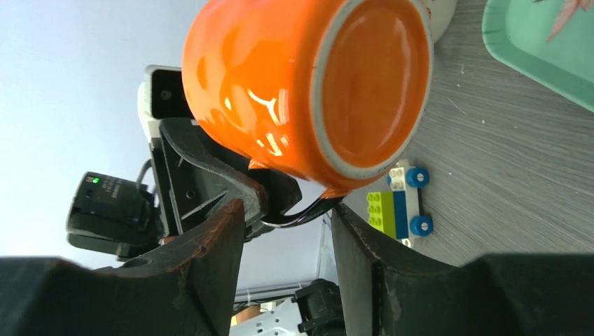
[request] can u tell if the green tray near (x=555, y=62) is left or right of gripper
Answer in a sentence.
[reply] The answer is right.
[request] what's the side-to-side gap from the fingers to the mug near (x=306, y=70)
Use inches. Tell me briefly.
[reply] About 0.3 inches to the right.
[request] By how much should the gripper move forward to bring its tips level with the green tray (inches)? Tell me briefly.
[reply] Approximately 5.5 inches.
